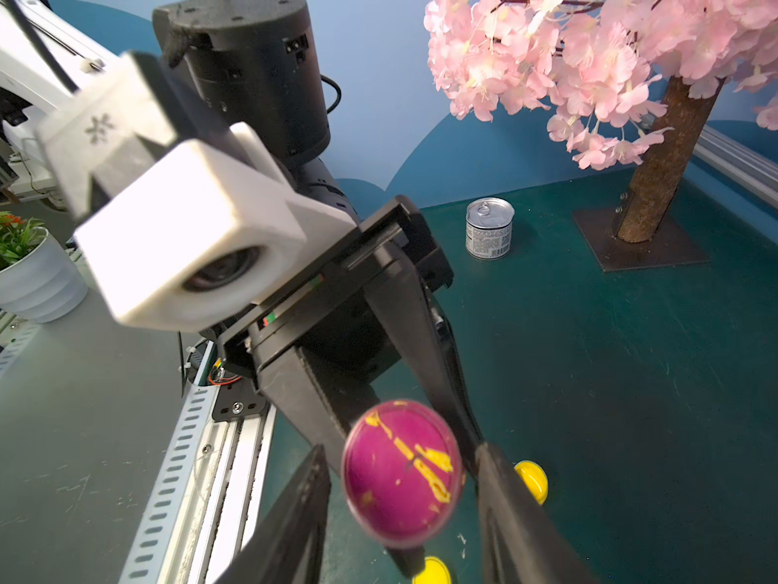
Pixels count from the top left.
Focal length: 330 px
Work out how far the gripper fingertips are from the magenta paint jar @ (x=403, y=470). Give it in centimeters.
About 0.5 centimetres

